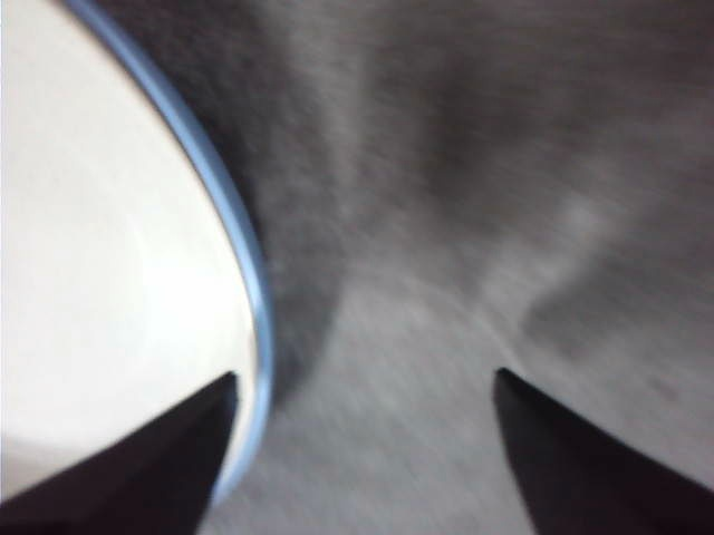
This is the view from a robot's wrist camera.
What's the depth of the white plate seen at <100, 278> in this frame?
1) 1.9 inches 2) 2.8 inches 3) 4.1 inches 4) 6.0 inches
4)
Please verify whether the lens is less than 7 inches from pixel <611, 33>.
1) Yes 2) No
1)
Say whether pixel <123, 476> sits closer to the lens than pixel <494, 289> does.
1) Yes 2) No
1)
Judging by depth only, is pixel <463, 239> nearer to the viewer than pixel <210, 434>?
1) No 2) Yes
1)
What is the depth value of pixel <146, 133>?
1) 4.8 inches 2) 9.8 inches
1)
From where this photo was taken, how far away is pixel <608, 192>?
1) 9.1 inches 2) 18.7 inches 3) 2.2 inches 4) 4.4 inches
4)
